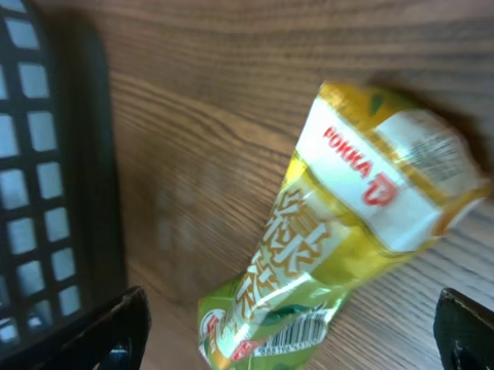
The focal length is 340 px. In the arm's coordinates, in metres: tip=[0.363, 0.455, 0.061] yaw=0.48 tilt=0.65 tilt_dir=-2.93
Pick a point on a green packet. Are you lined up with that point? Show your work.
Green packet: at (285, 353)
Where the gripper would land if lowered vertically: (310, 288)
Error right in the image ≈ -0.025 m
Error up in the image ≈ -0.053 m
Image right, in the arm's axes = (cos(yaw), sin(yaw)) = (cos(0.48), sin(0.48)) = (0.887, 0.462)
Image up, in the arm's axes = (-sin(yaw), cos(yaw)) = (-0.462, 0.887)
Move = error right × image right + error up × image up = -0.025 × (0.887, 0.462) + (-0.053) × (-0.462, 0.887) = (0.002, -0.059) m
New position = tip + move = (0.363, 0.455) + (0.002, -0.059) = (0.365, 0.396) m
Distance to move = √(0.002² + (-0.059)²) = 0.059 m
Lined up (within 0.02 m)? 0.059 ≥ 0.02, so no
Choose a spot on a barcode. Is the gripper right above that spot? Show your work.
Barcode: at (301, 334)
Where the gripper would land if lowered vertically: (310, 288)
Error right in the image ≈ -0.022 m
Error up in the image ≈ -0.047 m
Image right, in the arm's axes = (cos(yaw), sin(yaw)) = (cos(0.48), sin(0.48)) = (0.887, 0.462)
Image up, in the arm's axes = (-sin(yaw), cos(yaw)) = (-0.462, 0.887)
Move = error right × image right + error up × image up = -0.022 × (0.887, 0.462) + (-0.047) × (-0.462, 0.887) = (0.002, -0.052) m
New position = tip + move = (0.363, 0.455) + (0.002, -0.052) = (0.365, 0.403) m
Distance to move = √(0.002² + (-0.052)²) = 0.052 m
Lined up (within 0.02 m)? 0.052 ≥ 0.02, so no
